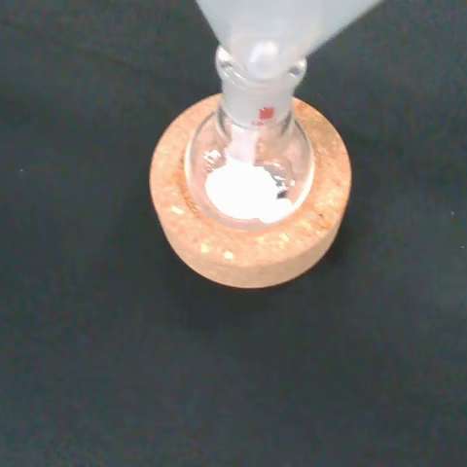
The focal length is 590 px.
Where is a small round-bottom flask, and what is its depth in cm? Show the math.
Location: (248, 156)
Edges: (195, 132), (312, 151)
Size in pixels = √((312 − 195)² + (151 − 132)²) = 119 px
Real size ≈ 4.4 cm
Distance = focal length × real size ÷ size in pixels = 590 × 4.4 ÷ 119 = 21.8 cm
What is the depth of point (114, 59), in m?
0.286
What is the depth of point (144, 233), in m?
0.251
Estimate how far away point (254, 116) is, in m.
0.178
